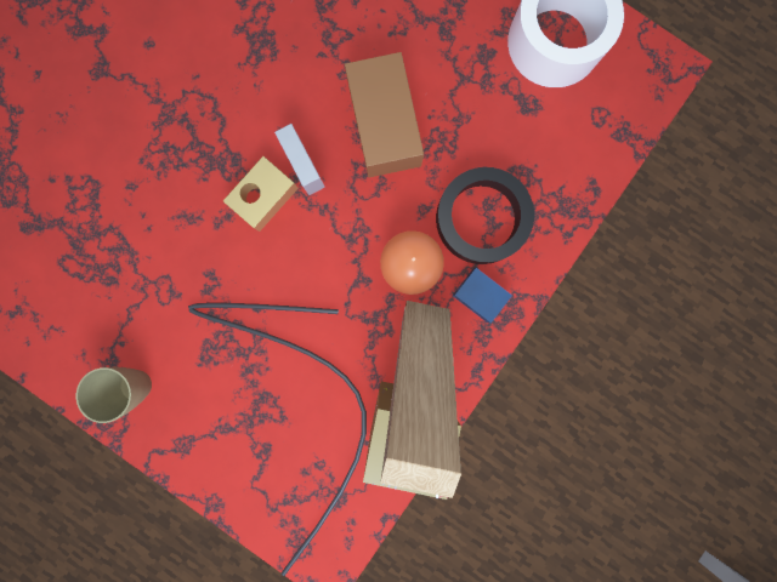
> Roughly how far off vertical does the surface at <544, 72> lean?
0 deg
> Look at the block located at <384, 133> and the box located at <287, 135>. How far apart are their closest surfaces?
5 centimetres
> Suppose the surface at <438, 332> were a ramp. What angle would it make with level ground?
61 deg
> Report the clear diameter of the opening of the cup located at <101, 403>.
5 centimetres
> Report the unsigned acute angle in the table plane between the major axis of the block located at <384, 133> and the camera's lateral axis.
78 deg
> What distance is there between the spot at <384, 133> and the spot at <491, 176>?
13 centimetres
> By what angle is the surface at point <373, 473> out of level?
1 deg
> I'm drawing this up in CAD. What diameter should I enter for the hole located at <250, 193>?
2 centimetres
